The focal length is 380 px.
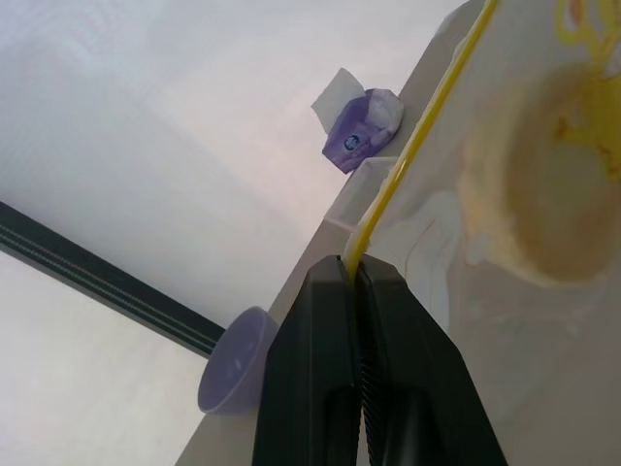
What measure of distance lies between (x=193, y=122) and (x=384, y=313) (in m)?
0.78

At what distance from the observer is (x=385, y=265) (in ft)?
0.28

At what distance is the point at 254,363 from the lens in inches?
17.03

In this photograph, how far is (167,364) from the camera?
2.618ft

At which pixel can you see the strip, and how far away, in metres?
(418,134), 0.100 metres

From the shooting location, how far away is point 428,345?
66mm

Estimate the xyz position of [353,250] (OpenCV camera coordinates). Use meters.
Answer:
(0.010, 0.004, 0.092)

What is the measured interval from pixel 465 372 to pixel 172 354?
83.9 cm

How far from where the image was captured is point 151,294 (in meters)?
0.79

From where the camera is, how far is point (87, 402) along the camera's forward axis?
732 mm

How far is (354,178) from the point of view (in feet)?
1.71

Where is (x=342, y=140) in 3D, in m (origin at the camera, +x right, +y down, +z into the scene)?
(0.051, -0.155, 0.633)

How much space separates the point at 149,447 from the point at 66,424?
16.2 centimetres

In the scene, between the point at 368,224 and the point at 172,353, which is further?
the point at 172,353

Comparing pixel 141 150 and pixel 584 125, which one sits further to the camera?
pixel 141 150

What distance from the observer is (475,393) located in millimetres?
61

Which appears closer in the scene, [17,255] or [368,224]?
[368,224]

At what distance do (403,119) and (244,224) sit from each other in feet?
1.33
